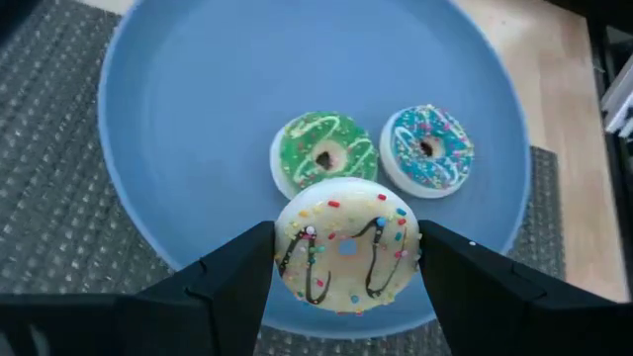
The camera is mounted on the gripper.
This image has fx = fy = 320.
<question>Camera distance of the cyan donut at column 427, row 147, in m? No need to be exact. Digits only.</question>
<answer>0.16</answer>
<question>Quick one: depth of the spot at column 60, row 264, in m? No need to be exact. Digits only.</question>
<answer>0.12</answer>
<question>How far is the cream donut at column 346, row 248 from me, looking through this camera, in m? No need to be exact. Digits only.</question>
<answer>0.09</answer>
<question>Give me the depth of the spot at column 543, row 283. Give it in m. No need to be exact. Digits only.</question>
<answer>0.06</answer>
